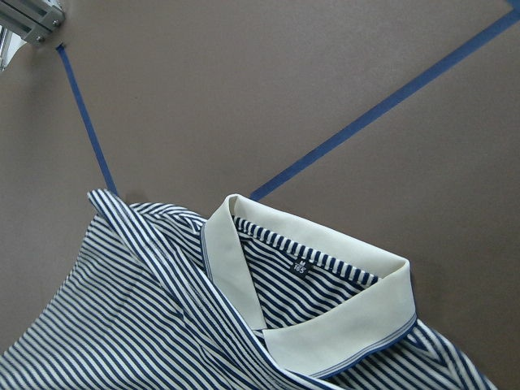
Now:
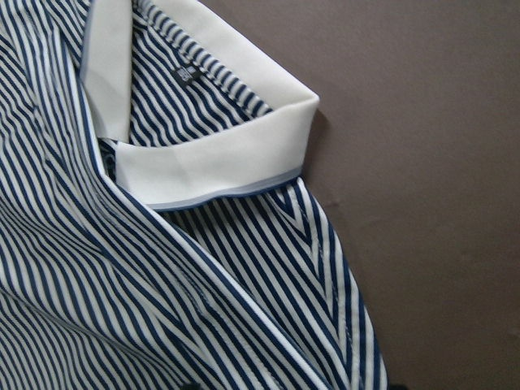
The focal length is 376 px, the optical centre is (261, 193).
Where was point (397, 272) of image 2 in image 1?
out of view
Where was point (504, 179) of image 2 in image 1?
out of view
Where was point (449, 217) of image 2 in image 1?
out of view
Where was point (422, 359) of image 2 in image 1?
out of view
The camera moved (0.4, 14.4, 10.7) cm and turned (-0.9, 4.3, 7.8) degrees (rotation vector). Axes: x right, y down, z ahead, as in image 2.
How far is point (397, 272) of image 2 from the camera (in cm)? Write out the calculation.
Same point in image 1: out of view, so can't triangulate
Depth ~ 17.2 cm
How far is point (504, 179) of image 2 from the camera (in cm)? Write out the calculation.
Same point in image 1: out of view, so can't triangulate
Depth ~ 16.1 cm
